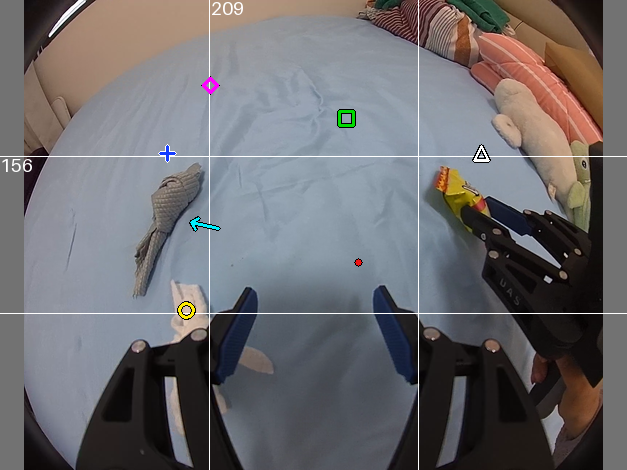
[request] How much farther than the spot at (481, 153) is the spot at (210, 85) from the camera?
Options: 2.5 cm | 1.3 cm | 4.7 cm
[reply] 4.7 cm
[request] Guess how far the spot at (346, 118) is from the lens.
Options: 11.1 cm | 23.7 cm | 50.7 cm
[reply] 23.7 cm
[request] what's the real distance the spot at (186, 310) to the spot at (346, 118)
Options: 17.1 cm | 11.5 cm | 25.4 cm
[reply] 25.4 cm
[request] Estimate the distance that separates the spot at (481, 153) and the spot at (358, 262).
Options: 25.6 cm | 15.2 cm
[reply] 25.6 cm
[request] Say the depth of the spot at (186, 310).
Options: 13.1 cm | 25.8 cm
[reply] 13.1 cm
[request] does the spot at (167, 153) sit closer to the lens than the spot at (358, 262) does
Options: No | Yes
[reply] No
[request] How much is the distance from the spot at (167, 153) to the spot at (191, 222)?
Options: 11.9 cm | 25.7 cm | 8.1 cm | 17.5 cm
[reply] 11.9 cm
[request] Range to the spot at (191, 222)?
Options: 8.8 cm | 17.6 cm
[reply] 17.6 cm
